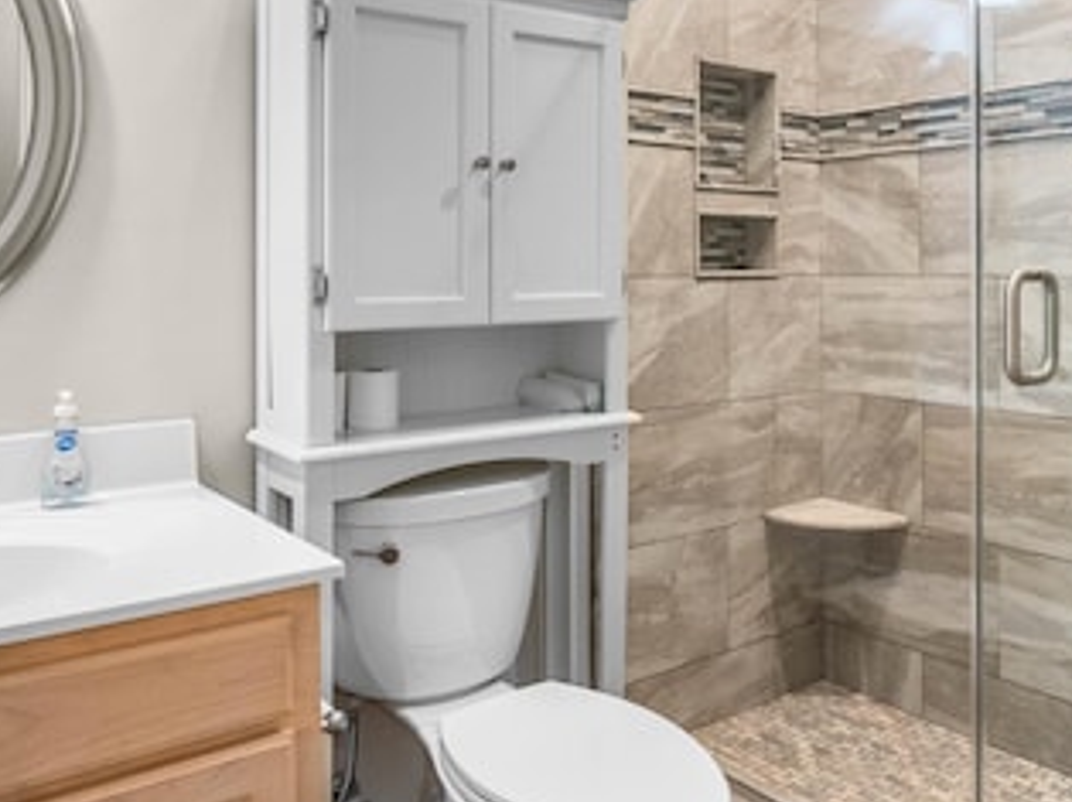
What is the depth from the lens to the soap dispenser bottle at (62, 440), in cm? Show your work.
Edge pixels: (65, 389), (64, 506)
Physical size across the view: about 18.5 cm
Size in the image = sqrt((65 - 64)^2 + (506 - 389)^2) = 117 px
Focal length: about 1030 px
Distance = focal length * physical size / size in the image = 1030 * 18.5 / 117 = 162.9 cm
